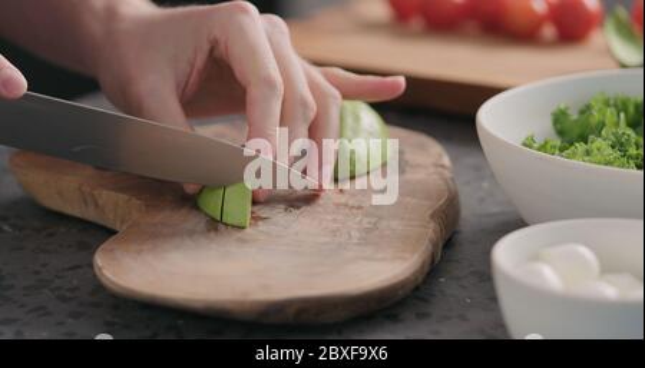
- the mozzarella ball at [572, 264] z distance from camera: 93.2 cm.
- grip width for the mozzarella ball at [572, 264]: 2.5 cm.
